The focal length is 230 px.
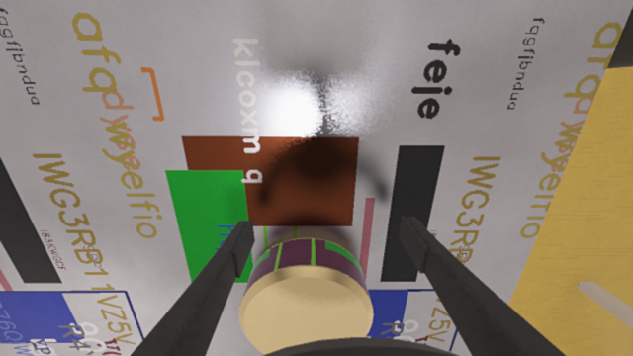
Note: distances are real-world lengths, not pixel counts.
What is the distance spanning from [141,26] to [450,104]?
0.168 m

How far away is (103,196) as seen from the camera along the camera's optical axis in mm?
146

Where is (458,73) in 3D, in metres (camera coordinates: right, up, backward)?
(0.077, 0.057, -0.124)

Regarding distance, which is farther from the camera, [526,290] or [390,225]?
[526,290]

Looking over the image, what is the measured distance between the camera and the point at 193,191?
146 millimetres

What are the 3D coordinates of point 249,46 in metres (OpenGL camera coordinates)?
(-0.035, 0.068, -0.118)

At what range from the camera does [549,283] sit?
1.256 meters

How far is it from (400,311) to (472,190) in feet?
0.369

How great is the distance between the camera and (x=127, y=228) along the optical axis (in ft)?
0.508

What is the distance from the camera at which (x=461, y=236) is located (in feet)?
0.530

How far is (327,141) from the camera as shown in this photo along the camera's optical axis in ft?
0.446

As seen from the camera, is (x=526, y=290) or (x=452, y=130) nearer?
(x=452, y=130)

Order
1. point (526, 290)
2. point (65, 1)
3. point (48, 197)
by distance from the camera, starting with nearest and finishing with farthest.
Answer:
1. point (65, 1)
2. point (48, 197)
3. point (526, 290)

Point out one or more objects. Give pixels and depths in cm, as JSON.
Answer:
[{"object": "can", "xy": [305, 296], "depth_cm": 13.2}]

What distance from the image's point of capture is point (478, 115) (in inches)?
5.19

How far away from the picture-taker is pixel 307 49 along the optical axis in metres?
0.119

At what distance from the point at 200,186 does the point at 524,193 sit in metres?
0.211
